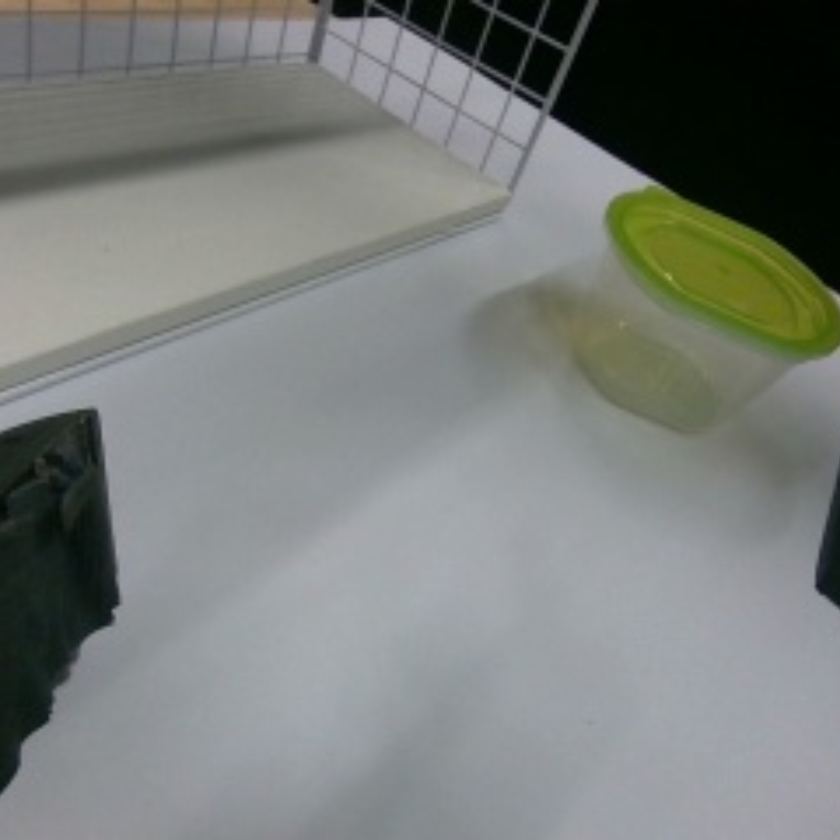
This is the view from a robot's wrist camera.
object width the yellow-green container - 8.3 centimeters
measured depth of the yellow-green container - 26.9 centimeters
